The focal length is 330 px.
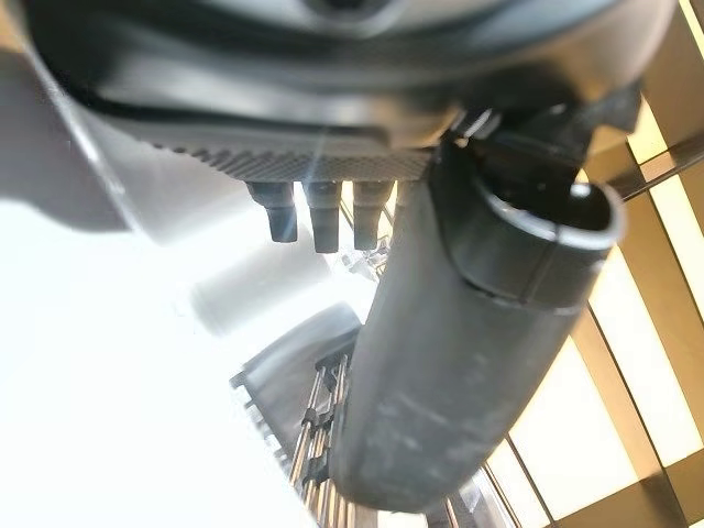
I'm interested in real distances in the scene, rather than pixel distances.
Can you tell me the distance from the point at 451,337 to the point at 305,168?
5.2cm

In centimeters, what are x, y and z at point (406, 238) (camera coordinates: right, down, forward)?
(0.7, -0.7, 5.8)

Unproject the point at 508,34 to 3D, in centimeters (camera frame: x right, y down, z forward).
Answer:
(1.6, -2.8, 3.8)

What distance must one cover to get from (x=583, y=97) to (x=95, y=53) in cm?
6.4

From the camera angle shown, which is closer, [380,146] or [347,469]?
[380,146]

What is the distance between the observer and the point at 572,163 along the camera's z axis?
5.2 centimetres

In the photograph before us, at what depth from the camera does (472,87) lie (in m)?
0.04

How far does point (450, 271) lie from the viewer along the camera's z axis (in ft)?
0.17

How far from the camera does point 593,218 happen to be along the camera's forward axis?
5.2cm

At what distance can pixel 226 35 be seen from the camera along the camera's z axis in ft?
0.13

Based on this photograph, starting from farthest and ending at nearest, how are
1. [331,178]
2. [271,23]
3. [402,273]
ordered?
[331,178] > [402,273] > [271,23]

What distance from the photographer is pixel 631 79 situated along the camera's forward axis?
0.04 metres

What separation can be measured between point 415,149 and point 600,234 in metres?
0.04

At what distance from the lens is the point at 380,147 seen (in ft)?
0.21

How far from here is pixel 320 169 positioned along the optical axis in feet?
0.27

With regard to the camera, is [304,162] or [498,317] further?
[304,162]

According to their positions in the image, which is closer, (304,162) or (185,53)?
(185,53)

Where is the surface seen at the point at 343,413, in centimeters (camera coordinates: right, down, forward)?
(-0.6, 3.5, 8.7)

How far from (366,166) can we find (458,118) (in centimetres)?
3.0

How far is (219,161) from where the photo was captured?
76 mm

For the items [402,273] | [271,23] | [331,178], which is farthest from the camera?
[331,178]

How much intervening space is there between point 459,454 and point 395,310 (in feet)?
0.12
